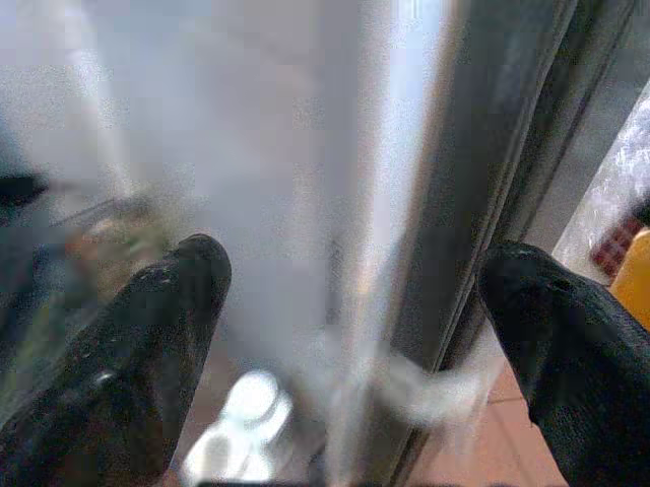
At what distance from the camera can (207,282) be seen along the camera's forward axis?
83 mm

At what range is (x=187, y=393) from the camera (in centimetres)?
7.1

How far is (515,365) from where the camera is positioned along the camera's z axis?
0.250 feet

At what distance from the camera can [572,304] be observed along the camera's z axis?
2.86 inches

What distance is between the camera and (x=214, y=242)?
0.105 m

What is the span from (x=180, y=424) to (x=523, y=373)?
6.1 centimetres

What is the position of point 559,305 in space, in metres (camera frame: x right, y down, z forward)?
(0.042, 0.011, 0.075)

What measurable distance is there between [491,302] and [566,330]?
0.074ft

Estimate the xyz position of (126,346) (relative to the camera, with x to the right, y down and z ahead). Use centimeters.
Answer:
(-3.1, 1.6, 6.2)

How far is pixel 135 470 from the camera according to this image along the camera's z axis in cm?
6.2

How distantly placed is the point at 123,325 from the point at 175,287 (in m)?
0.019

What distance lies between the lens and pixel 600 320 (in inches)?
2.67

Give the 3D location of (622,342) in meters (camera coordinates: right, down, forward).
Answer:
(0.046, 0.016, 0.064)

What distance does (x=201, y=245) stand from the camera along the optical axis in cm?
9.0

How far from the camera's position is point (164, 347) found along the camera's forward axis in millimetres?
70
